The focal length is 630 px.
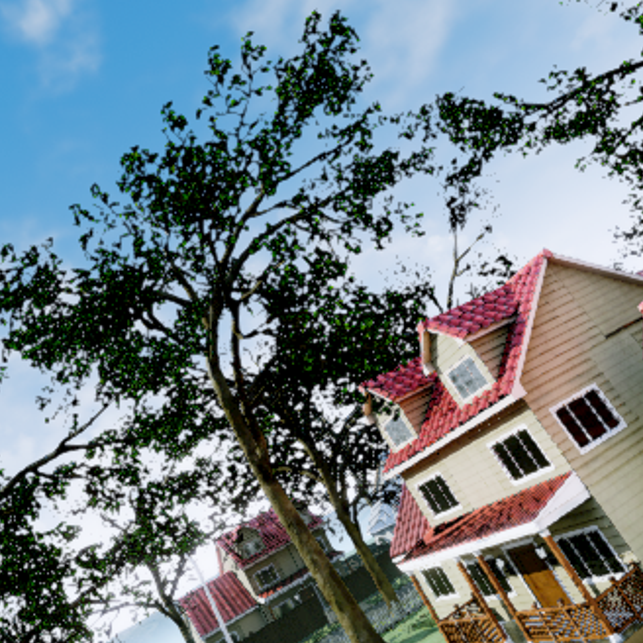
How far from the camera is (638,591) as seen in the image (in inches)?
686

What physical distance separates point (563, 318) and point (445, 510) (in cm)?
803

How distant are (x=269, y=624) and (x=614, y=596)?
115 ft

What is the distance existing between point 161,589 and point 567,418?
40106 mm

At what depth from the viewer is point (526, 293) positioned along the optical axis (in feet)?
66.1

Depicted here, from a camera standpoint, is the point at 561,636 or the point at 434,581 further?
the point at 434,581

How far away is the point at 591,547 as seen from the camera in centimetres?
1828

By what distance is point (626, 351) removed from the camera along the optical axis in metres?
20.4

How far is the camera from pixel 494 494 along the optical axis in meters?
20.7

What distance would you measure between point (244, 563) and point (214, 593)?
4.11 meters

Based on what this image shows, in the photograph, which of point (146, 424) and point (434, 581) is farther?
point (434, 581)

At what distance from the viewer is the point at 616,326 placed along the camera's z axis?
2078 centimetres

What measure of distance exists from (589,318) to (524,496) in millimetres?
5874

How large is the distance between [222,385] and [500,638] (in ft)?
57.7

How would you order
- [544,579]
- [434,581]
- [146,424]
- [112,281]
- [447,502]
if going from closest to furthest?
[146,424] < [544,579] < [447,502] < [434,581] < [112,281]

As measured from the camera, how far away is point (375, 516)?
235 feet

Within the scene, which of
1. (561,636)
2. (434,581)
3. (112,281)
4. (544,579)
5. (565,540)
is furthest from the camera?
(112,281)

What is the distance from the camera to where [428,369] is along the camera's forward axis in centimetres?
2077

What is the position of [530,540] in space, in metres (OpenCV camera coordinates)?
(6.04, 6.47, 20.07)

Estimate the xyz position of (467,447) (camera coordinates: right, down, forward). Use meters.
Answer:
(4.47, 3.97, 20.99)

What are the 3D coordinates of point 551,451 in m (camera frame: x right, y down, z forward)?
(6.05, 3.47, 18.10)

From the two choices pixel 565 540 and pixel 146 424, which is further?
pixel 565 540

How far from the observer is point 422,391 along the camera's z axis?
78.4 feet
